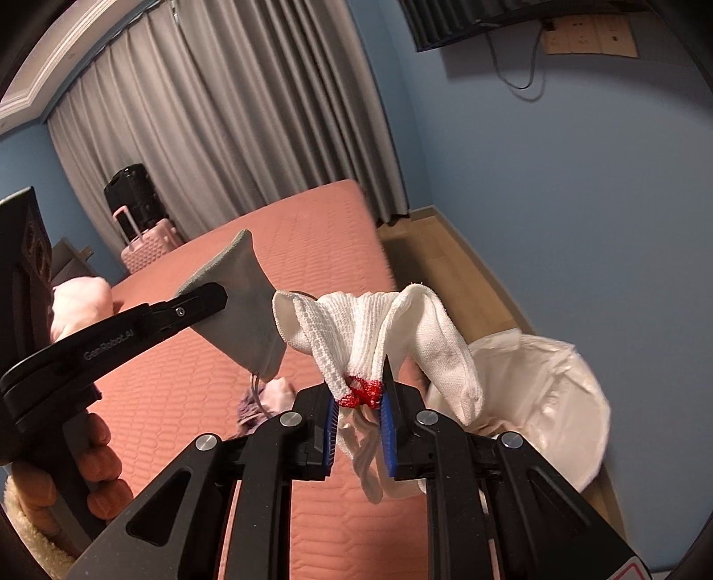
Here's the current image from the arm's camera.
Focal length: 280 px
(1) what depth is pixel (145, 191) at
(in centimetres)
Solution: 137
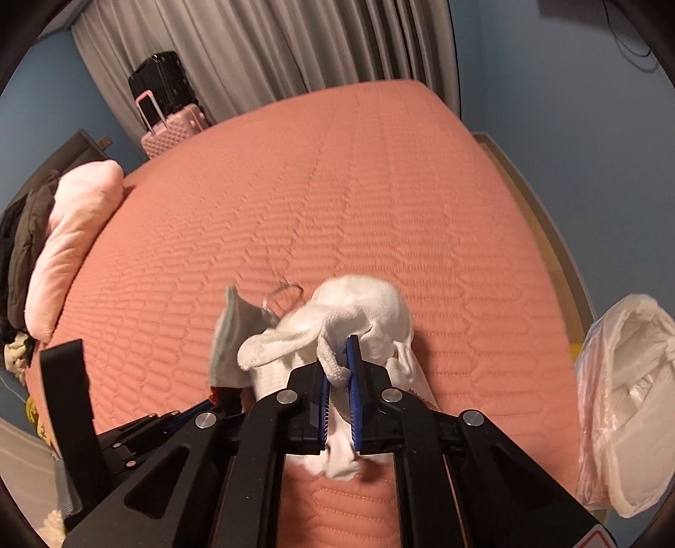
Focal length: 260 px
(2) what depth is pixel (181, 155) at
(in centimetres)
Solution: 86
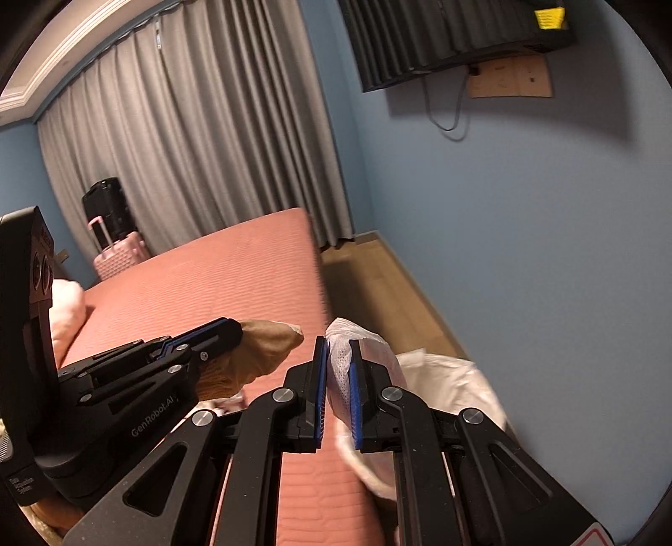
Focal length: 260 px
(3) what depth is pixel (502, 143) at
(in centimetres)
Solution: 42
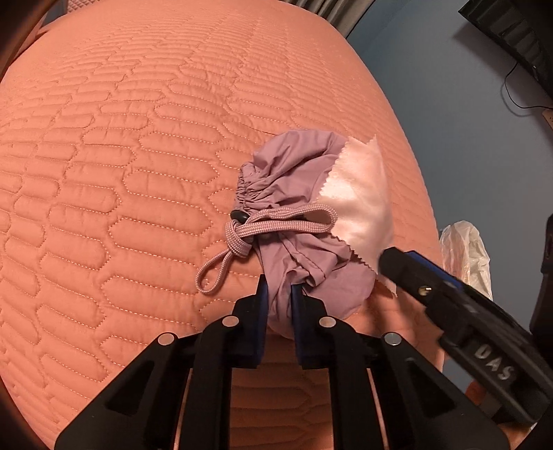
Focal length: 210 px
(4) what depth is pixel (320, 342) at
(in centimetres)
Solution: 7
